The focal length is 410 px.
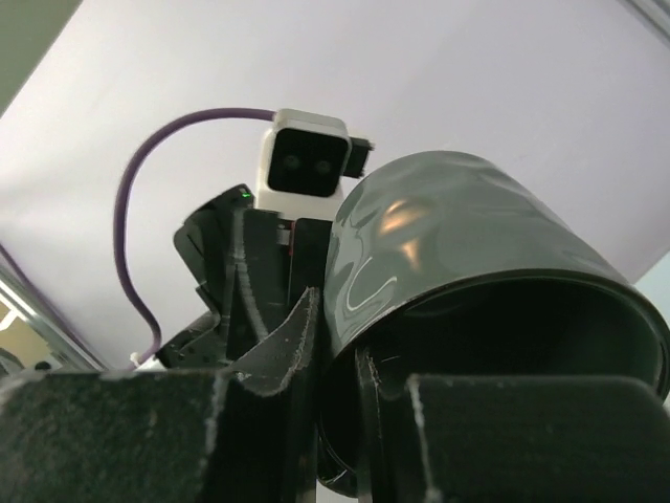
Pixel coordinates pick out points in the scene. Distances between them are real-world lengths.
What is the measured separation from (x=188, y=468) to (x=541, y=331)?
5.92 inches

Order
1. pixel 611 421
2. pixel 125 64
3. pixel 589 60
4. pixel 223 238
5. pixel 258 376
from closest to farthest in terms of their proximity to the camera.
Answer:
1. pixel 611 421
2. pixel 258 376
3. pixel 223 238
4. pixel 589 60
5. pixel 125 64

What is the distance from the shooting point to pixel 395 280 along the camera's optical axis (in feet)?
0.321

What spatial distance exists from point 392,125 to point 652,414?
2.148 ft

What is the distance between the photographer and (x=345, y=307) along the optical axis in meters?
0.104

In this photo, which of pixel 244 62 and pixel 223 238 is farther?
pixel 244 62

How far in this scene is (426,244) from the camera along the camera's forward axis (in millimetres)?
102

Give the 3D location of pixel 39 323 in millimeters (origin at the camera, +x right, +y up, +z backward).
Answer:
(-540, -124, -726)

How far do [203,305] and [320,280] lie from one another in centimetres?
54.9

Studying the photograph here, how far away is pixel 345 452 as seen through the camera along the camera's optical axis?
10.6 cm

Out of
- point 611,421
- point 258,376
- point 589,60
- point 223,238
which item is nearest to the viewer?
point 611,421

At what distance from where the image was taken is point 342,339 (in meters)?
0.096

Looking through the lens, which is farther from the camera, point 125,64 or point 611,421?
point 125,64

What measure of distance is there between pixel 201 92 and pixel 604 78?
2.063 feet

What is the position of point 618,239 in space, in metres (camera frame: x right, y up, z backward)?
(0.433, 0.023, -0.630)

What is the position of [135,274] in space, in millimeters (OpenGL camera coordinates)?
(-361, -35, -719)

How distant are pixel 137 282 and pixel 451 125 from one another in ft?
1.951

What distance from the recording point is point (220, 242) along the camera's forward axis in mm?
291

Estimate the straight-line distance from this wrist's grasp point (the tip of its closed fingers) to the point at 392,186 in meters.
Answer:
0.045

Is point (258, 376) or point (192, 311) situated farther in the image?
point (192, 311)

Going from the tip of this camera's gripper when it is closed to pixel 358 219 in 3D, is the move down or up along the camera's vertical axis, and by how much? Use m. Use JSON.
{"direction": "up", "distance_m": 0.028}

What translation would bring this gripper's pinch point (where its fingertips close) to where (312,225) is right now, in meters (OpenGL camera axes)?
(-0.014, 0.033, -0.078)

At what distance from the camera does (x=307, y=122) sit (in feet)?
0.746

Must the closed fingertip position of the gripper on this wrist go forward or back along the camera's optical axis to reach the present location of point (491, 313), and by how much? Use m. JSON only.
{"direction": "forward", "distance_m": 0.020}

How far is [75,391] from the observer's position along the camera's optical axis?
3.3 centimetres

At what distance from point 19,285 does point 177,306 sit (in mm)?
300

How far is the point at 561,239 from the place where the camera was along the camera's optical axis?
0.328ft
